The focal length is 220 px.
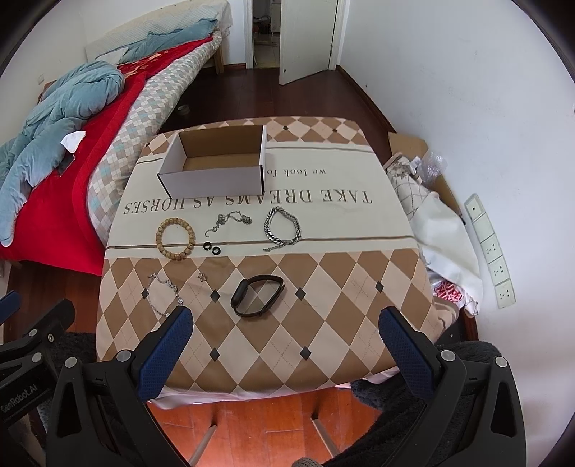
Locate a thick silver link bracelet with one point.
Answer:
(281, 226)

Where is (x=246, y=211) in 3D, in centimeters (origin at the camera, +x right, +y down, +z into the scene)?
(-6.6, -5.5, 36.8)

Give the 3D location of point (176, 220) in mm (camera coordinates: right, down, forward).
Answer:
(-188, -41, 347)

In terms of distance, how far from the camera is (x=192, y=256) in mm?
326

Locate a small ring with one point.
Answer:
[202, 276]

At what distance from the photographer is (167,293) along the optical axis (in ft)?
0.971

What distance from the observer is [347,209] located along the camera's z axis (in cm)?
37.6

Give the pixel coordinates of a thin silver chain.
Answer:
(221, 220)

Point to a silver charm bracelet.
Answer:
(163, 293)

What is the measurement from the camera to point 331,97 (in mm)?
1447

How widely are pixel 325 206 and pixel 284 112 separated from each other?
3.992ft

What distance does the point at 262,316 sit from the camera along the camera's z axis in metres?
0.290

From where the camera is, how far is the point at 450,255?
613 mm

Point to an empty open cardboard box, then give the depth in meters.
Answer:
(216, 161), 0.419 meters

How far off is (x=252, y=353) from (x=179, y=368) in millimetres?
109

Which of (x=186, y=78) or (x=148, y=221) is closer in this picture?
(x=148, y=221)

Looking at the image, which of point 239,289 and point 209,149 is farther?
point 209,149

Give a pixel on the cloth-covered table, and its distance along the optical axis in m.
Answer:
(323, 323), 0.288 m

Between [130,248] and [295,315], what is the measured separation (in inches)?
12.02

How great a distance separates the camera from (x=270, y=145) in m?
0.450

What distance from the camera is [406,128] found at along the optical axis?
1020 millimetres

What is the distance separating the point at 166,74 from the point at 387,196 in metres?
1.059

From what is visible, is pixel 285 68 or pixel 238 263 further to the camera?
pixel 285 68
